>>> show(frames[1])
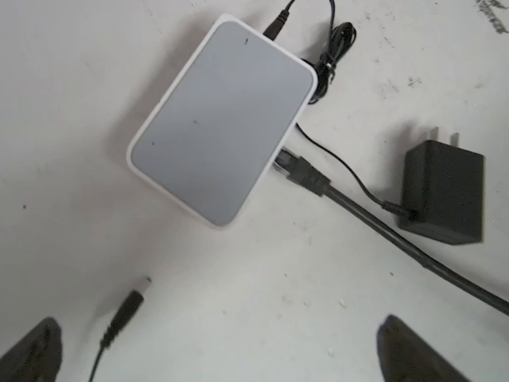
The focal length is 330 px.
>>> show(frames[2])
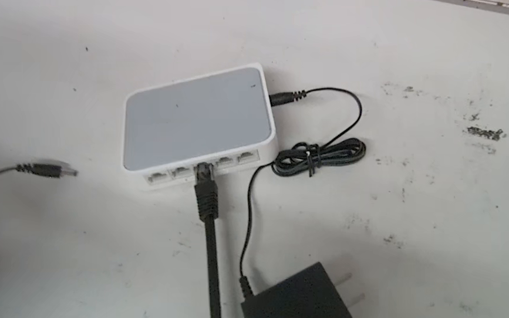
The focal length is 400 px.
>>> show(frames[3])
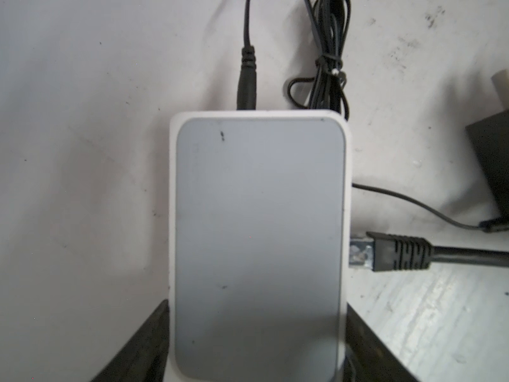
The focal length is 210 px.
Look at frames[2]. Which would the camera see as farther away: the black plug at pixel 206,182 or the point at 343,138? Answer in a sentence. The point at 343,138 is the more distant one.
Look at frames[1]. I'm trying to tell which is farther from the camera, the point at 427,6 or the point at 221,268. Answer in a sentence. The point at 427,6 is further away.
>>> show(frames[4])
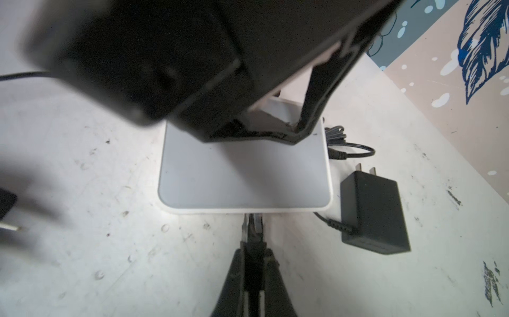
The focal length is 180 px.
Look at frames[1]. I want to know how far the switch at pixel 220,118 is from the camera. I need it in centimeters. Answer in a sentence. It's about 17.8cm away.
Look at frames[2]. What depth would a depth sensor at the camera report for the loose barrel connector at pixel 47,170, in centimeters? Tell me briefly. Maybe 27.4cm.
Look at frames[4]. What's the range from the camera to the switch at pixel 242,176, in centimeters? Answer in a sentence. It's about 10.4cm away.
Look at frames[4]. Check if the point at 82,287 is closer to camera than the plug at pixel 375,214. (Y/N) Y.
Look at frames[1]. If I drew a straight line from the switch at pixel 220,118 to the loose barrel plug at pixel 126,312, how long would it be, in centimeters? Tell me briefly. Straight line: 10.5cm.
